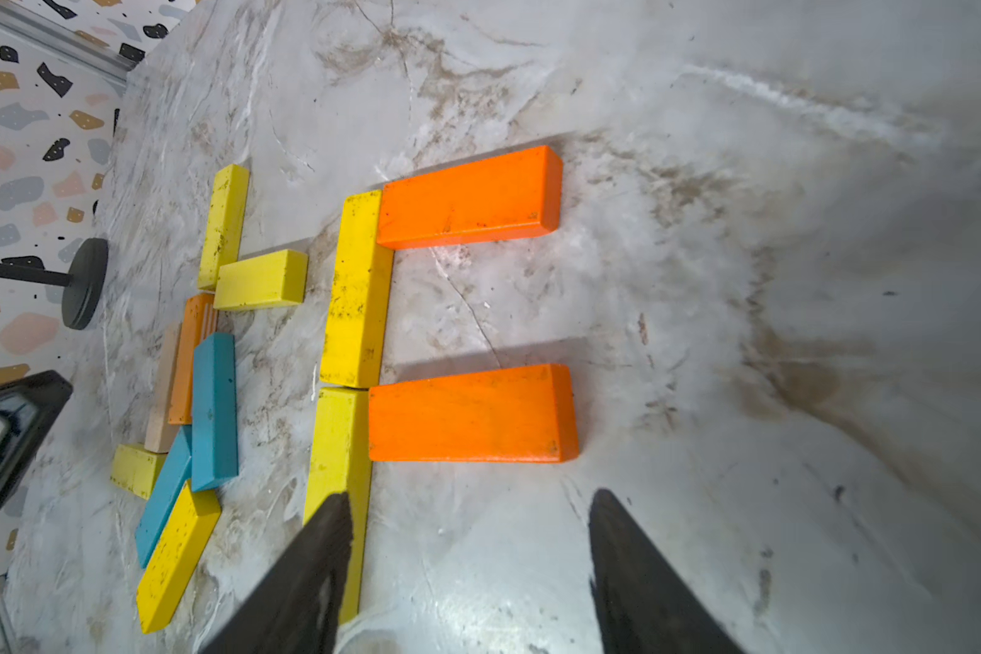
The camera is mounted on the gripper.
To line up with the teal block at (216, 437), the gripper must shift left.
The long yellow block at (354, 332) lies ahead of the gripper tips, along the gripper axis, by 10.4 centimetres.
The forward offset of the rectangular orange-painted wooden plank at (199, 327) from the gripper's fingertips along the gripper's pointing direction is 19.6 centimetres.
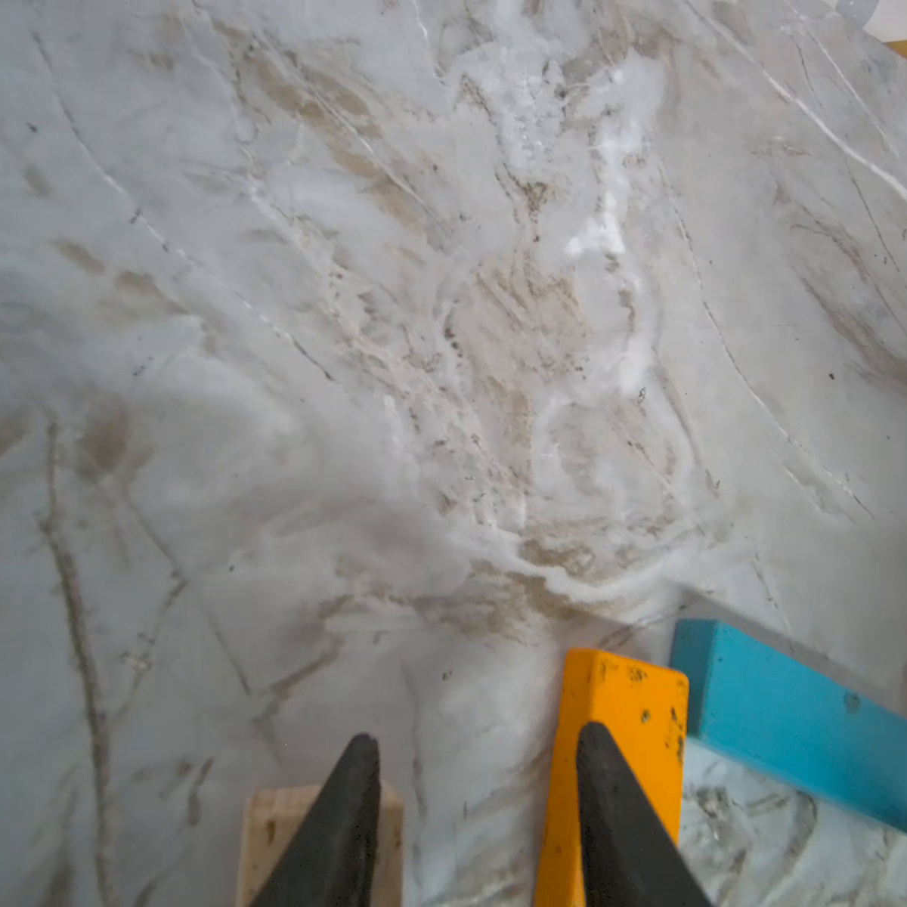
To line up with the yellow plank at (628, 694), the gripper must shift right.
The yellow plank at (628, 694) lies ahead of the gripper tips, along the gripper axis, by 2.4 centimetres.
